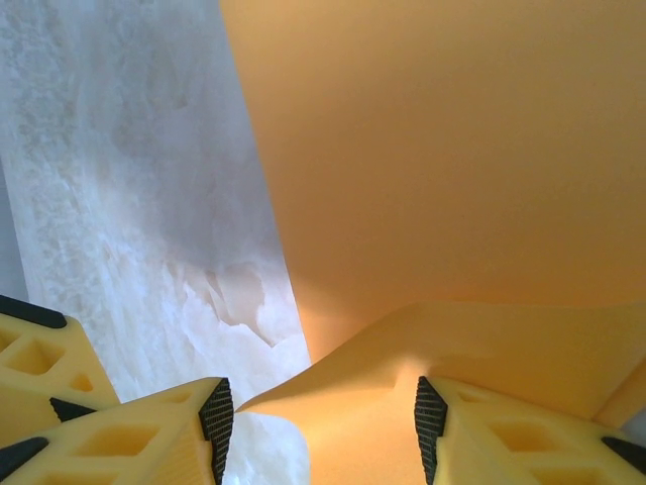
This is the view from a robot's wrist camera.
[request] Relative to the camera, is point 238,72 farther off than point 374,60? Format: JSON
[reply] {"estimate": true}
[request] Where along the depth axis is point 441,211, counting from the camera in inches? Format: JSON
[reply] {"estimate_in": 3.3}
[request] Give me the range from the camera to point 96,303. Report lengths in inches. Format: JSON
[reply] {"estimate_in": 11.7}
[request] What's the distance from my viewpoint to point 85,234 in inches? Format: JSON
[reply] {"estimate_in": 11.1}
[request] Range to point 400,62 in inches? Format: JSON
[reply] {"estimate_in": 3.3}
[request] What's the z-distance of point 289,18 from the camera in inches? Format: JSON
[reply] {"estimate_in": 4.1}
